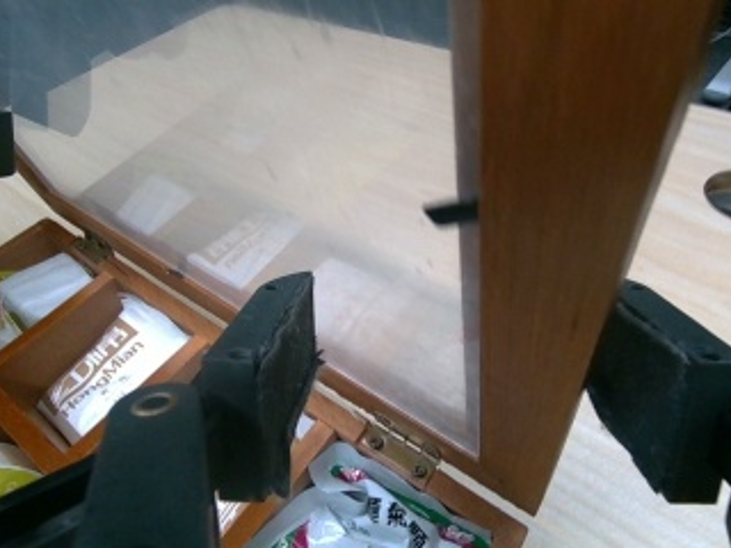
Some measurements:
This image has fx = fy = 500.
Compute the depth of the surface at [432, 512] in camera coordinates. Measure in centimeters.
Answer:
14.2 centimeters.
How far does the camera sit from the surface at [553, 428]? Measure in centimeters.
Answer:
8.3 centimeters.
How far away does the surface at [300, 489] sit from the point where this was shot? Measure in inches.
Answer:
6.0 inches.
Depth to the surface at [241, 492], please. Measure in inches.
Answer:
2.8 inches.
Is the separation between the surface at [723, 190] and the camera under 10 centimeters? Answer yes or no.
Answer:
No.
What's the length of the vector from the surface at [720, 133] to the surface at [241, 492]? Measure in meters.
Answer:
0.365 meters.
